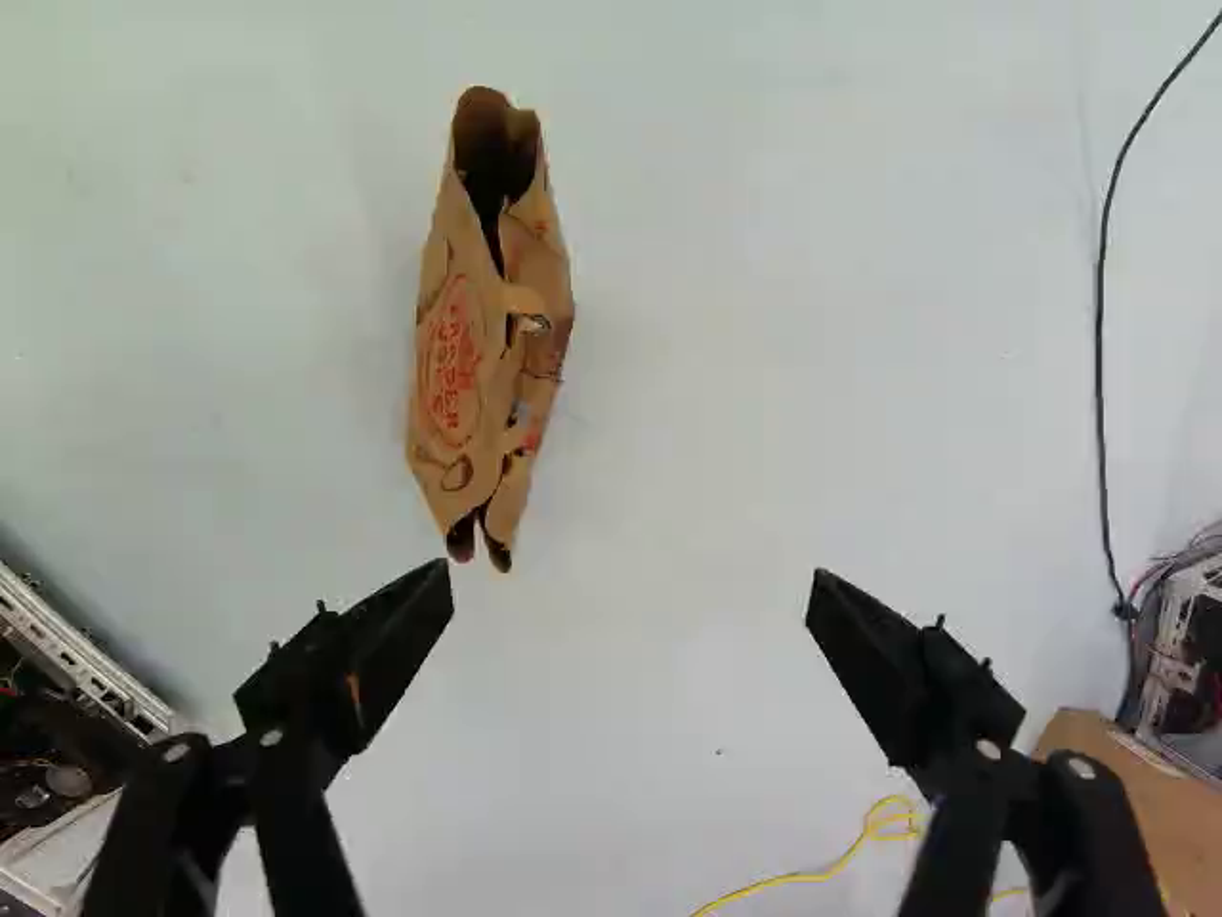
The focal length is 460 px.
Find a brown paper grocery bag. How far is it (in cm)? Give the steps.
Pixel: (493, 306)
Edge pixels: (465, 559), (518, 110)
Span in pixels = √((518 − 465)² + (559 − 110)²) = 452 px
Real span ≈ 33.4 cm
Depth = focal length × real span / span in pixels = 460 × 33.4 / 452 = 34.0 cm
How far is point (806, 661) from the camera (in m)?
0.977
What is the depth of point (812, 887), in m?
1.212
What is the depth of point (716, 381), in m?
0.752
